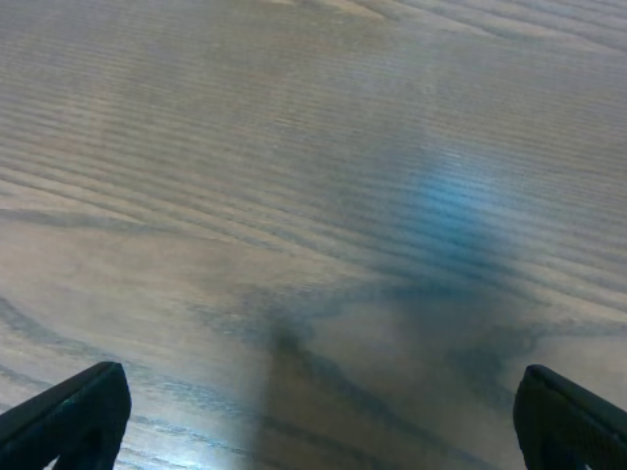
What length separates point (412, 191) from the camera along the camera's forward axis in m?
0.229

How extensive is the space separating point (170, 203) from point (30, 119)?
0.108 m

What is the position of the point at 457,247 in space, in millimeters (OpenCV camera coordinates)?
(73, 6, 215)

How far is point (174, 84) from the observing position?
26.1 cm

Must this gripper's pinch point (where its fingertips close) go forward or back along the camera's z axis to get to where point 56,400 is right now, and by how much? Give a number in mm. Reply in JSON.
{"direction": "back", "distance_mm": 22}

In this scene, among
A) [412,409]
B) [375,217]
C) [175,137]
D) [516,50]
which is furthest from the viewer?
[516,50]

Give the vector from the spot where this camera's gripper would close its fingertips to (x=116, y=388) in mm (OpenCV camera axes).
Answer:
(-43, 0, -3)

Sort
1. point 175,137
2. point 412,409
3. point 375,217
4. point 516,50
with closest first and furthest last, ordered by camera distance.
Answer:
point 412,409, point 375,217, point 175,137, point 516,50

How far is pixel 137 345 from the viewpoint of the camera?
0.196m

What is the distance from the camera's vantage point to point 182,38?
27.8cm

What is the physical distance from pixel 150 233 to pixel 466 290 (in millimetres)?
162

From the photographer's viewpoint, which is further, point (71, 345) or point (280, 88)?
point (280, 88)

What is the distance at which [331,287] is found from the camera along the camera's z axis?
0.207 metres

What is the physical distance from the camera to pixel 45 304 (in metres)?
0.204

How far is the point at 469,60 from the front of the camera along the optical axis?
268 millimetres

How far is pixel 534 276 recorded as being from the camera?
208 millimetres

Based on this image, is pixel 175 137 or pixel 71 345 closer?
pixel 71 345

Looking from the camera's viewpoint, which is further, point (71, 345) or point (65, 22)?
point (65, 22)

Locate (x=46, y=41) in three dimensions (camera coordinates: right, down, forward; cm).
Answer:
(-17.6, -12.8, 27.8)

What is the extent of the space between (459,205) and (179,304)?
0.151 meters

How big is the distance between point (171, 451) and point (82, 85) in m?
0.218

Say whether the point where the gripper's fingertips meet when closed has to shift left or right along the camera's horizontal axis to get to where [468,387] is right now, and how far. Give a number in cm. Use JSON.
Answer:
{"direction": "right", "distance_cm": 6.9}

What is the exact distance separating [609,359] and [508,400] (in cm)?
5.2

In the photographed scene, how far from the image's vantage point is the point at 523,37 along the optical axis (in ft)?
0.908

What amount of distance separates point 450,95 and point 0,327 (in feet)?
0.885

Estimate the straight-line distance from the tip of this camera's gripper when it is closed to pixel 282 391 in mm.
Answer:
100

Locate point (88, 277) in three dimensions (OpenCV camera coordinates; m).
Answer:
(-0.112, 0.021, 0.210)
